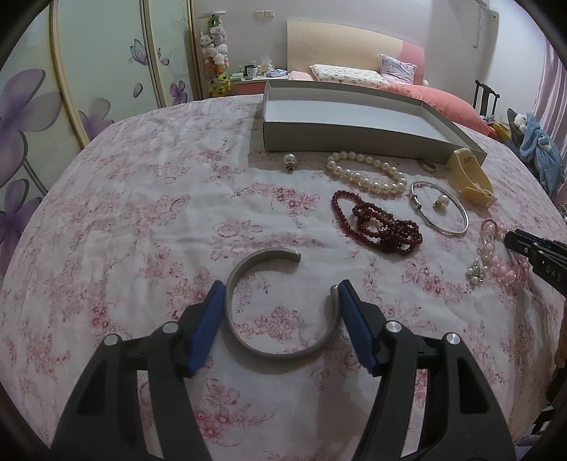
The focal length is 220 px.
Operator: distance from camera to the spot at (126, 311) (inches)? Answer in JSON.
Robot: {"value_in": 4.3}
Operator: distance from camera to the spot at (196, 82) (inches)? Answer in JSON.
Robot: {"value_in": 62.7}
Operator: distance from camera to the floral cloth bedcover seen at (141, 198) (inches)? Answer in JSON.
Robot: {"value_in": 7.0}
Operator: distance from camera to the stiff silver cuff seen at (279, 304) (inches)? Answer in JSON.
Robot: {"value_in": 4.7}
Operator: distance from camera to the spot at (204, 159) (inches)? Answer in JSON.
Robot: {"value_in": 8.4}
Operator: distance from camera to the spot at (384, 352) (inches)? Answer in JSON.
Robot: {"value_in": 2.4}
